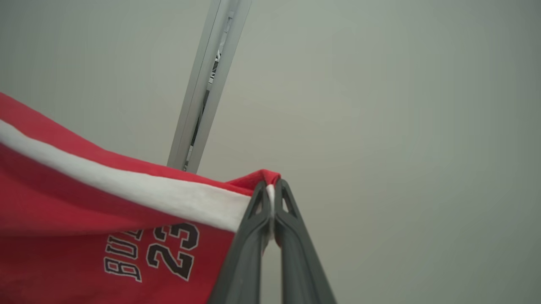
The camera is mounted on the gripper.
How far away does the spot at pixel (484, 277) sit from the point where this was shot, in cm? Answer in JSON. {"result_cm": 40.3}
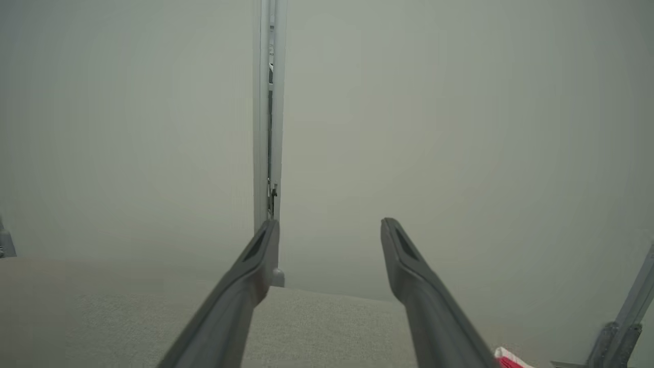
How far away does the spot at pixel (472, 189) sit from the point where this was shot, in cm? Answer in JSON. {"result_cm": 62.5}
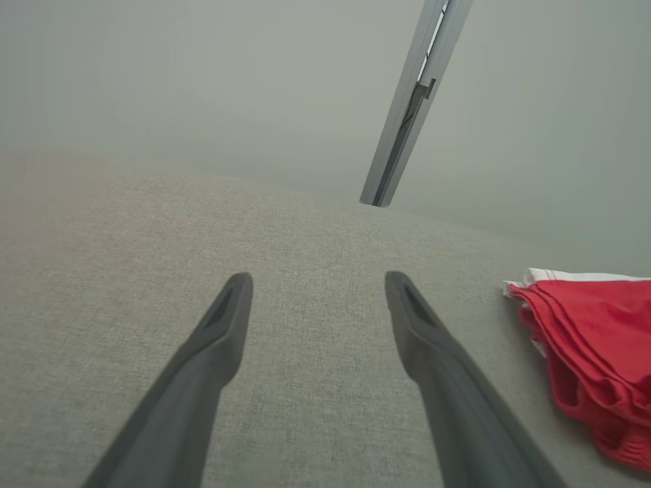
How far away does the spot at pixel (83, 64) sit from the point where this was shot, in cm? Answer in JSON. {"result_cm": 60.0}
